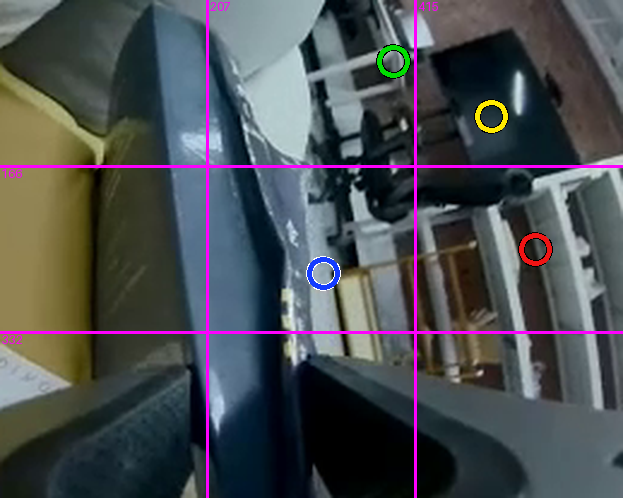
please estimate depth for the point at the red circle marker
The camera is 245 cm from the point at the red circle marker.
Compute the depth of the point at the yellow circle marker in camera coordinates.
225 cm or so.
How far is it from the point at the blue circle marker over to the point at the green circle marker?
About 159 cm.
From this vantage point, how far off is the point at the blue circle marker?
187 cm, roughly.
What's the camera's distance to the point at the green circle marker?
Approximately 235 cm.
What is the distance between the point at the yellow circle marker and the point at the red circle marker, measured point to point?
95 cm
